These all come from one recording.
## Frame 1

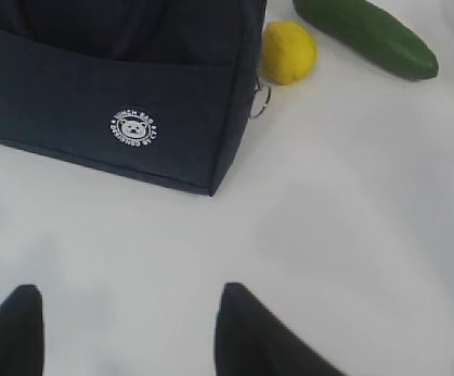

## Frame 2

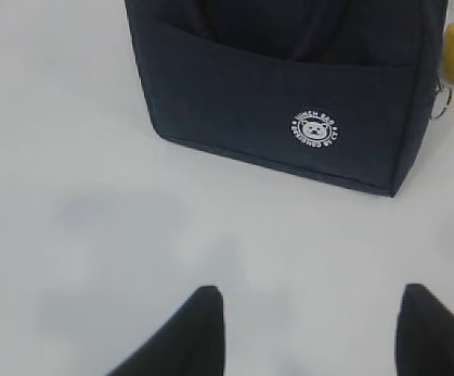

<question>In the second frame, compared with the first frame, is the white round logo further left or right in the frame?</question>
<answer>Right</answer>
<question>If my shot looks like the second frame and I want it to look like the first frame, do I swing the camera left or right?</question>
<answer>Right</answer>
